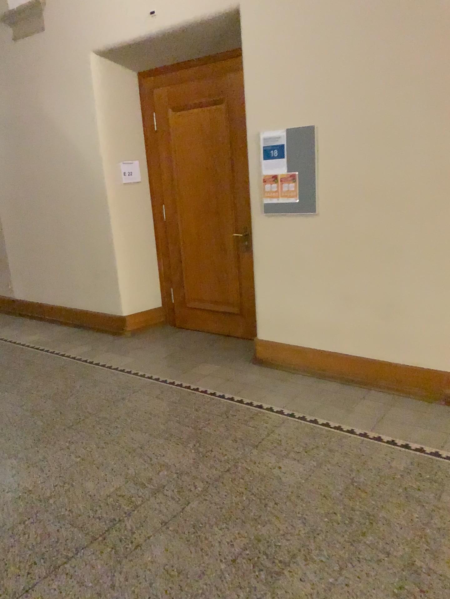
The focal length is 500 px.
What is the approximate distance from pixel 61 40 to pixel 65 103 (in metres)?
0.55

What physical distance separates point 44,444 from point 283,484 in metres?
1.51

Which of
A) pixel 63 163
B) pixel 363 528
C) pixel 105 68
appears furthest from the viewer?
pixel 63 163

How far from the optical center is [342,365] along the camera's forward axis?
3641mm

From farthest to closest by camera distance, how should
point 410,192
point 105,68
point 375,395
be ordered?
1. point 105,68
2. point 375,395
3. point 410,192

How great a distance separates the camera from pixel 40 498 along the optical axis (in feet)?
8.35

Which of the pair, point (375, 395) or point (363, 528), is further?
point (375, 395)

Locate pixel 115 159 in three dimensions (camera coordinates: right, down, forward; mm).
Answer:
(-1054, -1294, 4805)

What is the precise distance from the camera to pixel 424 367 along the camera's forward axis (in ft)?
10.9

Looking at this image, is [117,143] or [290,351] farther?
[117,143]

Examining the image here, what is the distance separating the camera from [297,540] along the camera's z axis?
2146mm

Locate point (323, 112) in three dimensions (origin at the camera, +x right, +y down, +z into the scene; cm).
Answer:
(66, -120, 331)

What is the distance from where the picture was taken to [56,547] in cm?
219

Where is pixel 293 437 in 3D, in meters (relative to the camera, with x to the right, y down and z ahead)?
(0.41, 0.86, 2.96)

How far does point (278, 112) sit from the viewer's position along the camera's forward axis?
3.50 m

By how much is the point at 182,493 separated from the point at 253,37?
301 cm

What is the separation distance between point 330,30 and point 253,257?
165 centimetres

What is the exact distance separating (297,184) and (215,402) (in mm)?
1642

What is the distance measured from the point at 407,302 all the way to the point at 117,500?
215 centimetres

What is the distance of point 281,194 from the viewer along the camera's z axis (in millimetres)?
3625

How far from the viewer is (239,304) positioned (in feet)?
15.5

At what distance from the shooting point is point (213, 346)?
15.2ft

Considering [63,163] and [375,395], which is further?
[63,163]
